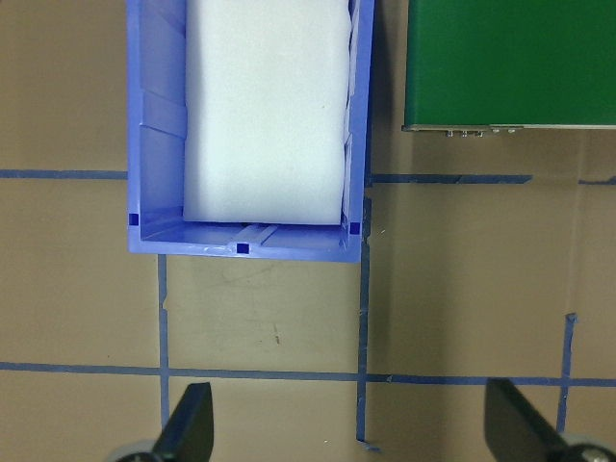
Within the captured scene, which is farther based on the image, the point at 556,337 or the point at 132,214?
the point at 556,337

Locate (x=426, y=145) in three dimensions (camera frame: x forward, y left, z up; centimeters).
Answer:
(50.5, -13.0, 9.7)

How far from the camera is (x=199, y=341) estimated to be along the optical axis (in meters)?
0.548

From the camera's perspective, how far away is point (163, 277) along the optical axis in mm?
541

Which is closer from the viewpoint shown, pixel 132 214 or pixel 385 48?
pixel 132 214

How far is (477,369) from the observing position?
0.533 m

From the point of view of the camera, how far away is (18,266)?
1.802ft

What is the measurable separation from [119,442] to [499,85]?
611 mm

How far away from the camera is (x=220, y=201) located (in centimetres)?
50.0

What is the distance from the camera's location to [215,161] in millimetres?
494

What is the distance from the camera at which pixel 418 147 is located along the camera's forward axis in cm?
50.5

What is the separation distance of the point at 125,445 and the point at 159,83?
0.451m

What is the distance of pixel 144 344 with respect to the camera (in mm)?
552

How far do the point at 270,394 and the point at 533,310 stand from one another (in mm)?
330

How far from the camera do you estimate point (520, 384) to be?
533mm

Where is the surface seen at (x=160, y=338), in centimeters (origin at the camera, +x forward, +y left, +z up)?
(55.0, 18.8, -13.2)

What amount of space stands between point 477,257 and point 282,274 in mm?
229

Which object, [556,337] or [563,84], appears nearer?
[563,84]

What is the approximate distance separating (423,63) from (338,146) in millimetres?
120

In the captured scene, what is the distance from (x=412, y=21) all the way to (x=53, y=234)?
0.474m

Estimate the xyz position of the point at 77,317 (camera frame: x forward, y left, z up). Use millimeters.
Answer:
(553, 292, -106)
